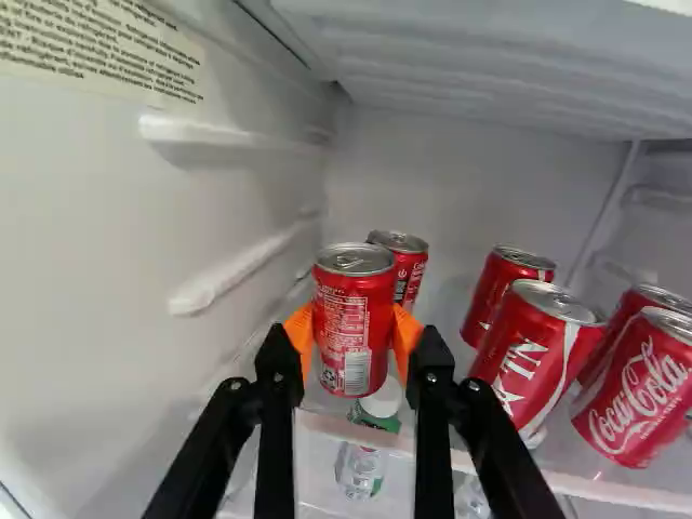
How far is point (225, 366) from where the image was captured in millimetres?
197

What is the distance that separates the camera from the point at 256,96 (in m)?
0.167

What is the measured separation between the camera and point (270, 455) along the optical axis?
9.2cm

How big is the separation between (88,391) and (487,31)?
0.749 ft

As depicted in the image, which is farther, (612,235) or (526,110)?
(612,235)

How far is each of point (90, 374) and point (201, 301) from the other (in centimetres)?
5.9

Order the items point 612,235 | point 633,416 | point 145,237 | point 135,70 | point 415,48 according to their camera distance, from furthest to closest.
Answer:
point 612,235 > point 633,416 > point 415,48 > point 145,237 > point 135,70

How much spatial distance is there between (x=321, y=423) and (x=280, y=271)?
0.145 meters

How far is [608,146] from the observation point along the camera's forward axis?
30.0 centimetres

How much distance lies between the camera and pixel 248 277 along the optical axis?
20.4 cm

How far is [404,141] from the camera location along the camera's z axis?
13.18 inches

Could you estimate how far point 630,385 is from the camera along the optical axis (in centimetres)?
16.3

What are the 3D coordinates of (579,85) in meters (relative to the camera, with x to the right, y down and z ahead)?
(0.136, -0.113, 0.153)

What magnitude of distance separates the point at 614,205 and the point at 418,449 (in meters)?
0.400

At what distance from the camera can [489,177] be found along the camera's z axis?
0.334 metres

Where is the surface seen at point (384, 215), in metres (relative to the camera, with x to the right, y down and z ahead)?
(0.041, -0.079, 0.373)

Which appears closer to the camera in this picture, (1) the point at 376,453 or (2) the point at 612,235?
(1) the point at 376,453
